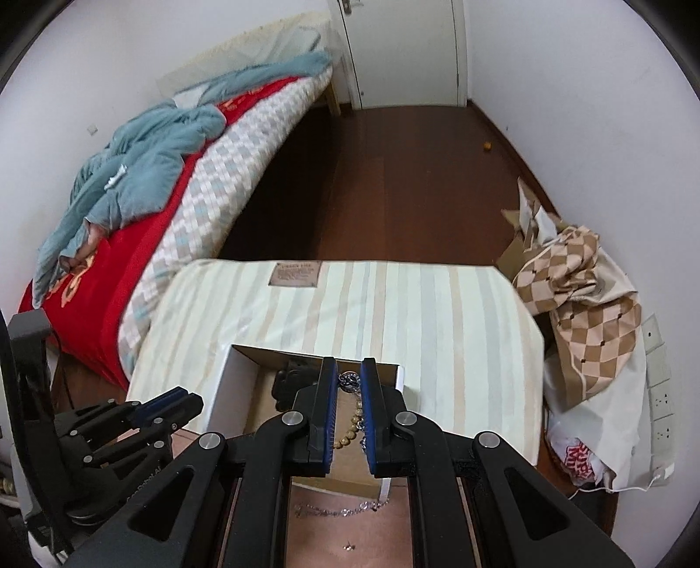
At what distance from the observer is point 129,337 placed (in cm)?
36.2

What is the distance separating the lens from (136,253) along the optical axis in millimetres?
434

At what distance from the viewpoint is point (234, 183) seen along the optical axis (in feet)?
1.956

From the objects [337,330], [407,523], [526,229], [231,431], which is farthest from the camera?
[526,229]

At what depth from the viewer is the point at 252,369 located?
30.0 centimetres

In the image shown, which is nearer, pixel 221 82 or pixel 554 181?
pixel 554 181

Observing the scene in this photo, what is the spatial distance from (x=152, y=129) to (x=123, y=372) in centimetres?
89.0

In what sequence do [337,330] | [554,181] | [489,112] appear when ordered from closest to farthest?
[337,330] → [554,181] → [489,112]

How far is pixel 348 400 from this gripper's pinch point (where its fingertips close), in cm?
16.9

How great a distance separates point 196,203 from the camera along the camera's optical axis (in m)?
0.536

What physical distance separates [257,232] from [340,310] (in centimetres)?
95.8

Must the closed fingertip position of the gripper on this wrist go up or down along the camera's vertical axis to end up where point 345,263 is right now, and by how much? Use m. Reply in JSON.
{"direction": "up", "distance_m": 0.085}

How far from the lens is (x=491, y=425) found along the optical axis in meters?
0.234

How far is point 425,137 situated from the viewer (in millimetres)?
1389

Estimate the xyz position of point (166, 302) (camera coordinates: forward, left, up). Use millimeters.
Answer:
(408, 327, -9)

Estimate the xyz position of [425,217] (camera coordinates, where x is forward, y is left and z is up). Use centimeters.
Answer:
(103.2, -31.3, 32.4)

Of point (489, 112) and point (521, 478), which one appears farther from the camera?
point (489, 112)

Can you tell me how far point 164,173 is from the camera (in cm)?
52.5

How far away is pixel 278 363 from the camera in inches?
11.19

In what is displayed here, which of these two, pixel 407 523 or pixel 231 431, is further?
pixel 231 431

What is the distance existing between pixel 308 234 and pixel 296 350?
836mm

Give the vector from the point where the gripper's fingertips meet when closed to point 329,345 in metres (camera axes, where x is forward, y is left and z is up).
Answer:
(0.191, 0.023, -0.022)

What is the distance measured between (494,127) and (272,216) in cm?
146.6

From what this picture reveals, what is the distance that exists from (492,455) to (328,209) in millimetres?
1186

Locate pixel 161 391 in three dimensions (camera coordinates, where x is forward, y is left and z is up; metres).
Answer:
(0.320, 0.284, -0.143)

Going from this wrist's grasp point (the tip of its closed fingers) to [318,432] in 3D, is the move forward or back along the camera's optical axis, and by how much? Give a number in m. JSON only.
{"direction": "back", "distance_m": 0.058}

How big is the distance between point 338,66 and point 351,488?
2281mm
